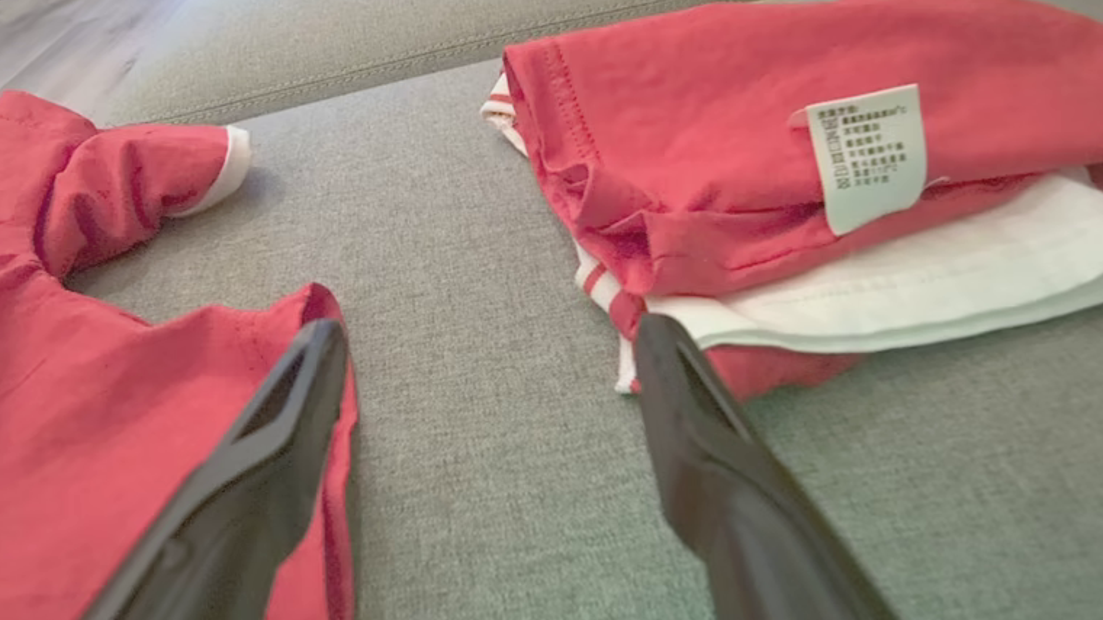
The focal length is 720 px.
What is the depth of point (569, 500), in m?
0.156
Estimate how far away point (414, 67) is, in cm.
54.5
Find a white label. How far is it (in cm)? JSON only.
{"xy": [862, 128], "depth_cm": 17.4}
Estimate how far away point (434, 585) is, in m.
0.147
